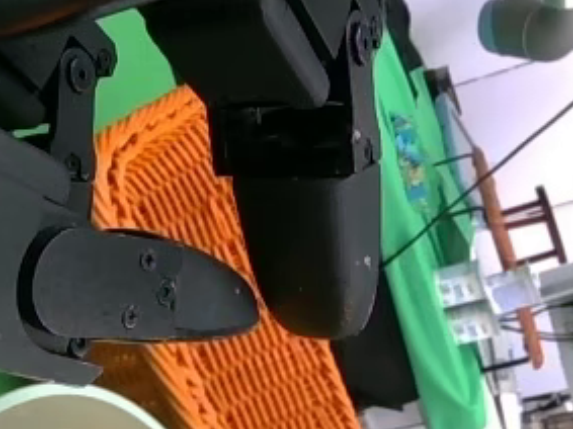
The surface at (511, 75) lies at roughly 1.921 m from the camera.
The distance between the lens and the surface at (482, 142) is 1.993 m.
Taking the surface at (124, 43) as the reference, the surface at (399, 221) is farther away by 0.457 m.
The range from the camera to the surface at (511, 304) is 1.035 m.
Between the surface at (474, 393) and the surface at (567, 130), the nearer to the camera turns out to be the surface at (474, 393).
As the crow flies, the surface at (474, 393) to the surface at (399, 221) is 0.252 m.
The Euclidean distance from the surface at (511, 304) to the surface at (567, 130) measures 0.998 m.
